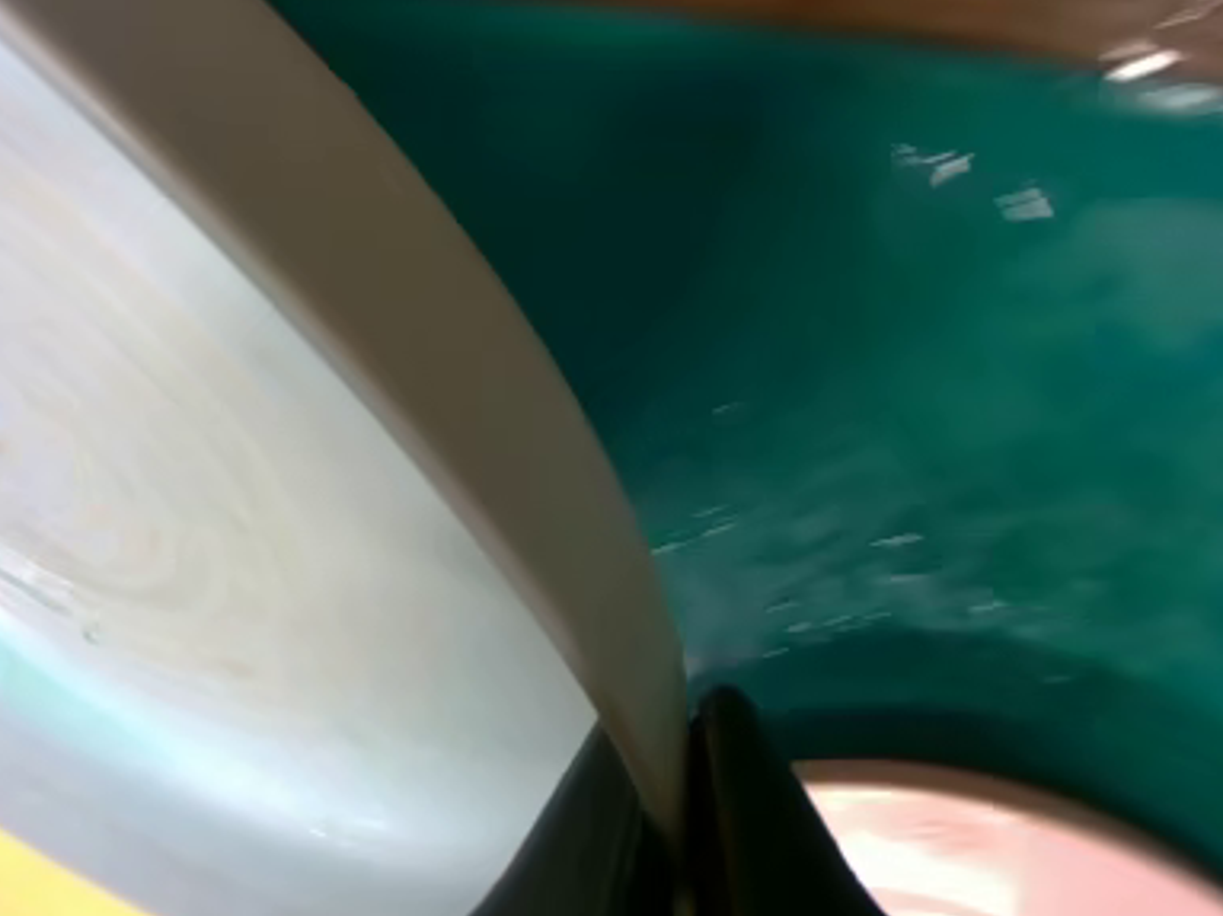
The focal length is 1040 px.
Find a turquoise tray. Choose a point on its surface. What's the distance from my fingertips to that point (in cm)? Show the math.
Where the fingertips would meet: pixel (675, 740), depth ~ 9.5 cm
Turquoise tray: pixel (1144, 400), depth ~ 16.7 cm
Ahead = object depth - fingertip depth = 16.7 - 9.5 = 7.2 cm
Right of the fingertips ~ 7.6 cm
Down from the fingertips ~ -2.8 cm
Straight-line distance = sqrt(ahead**2 + right**2 + down**2) = sqrt(7.2**2 + 7.6**2 + (-2.8)**2) = 10.8 cm
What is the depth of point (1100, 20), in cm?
15.7
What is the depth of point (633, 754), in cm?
7.4
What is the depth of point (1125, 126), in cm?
15.9
